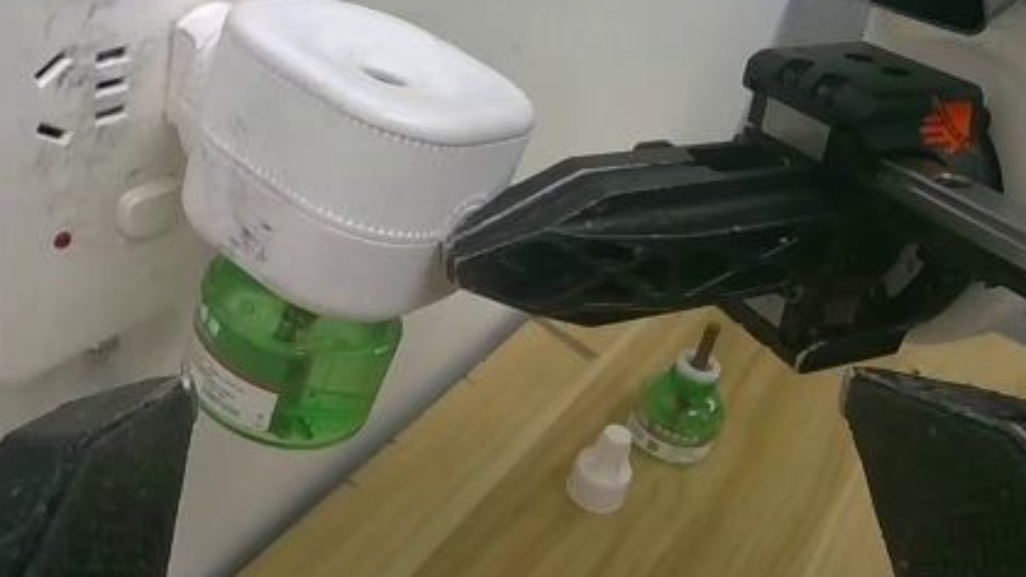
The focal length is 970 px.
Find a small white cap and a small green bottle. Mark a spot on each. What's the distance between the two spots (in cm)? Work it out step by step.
Small white cap: pixel (599, 470), depth ≈ 44.7 cm
Small green bottle: pixel (677, 411), depth ≈ 46.7 cm
Gap in the image plane ≈ 4.8 cm
Depth gap = 46.7 − 44.7 = 2.0 cm
Straight-line distance = √(gap in the image plane² + depth gap²) = √(4.8² + 2.0²) = 5.2 cm
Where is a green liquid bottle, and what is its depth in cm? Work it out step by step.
Position in the image: (289, 363)
Edge pixels: (196, 334), (376, 398)
Apparent size = √((376 − 196)² + (398 − 334)²) = 191 px
Real size ≈ 3.8 cm
Distance = focal length × real size ÷ apparent size = 970 × 3.8 ÷ 191 = 19.3 cm
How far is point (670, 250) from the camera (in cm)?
16.6
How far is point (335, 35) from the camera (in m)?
0.176
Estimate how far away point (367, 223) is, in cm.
16.0
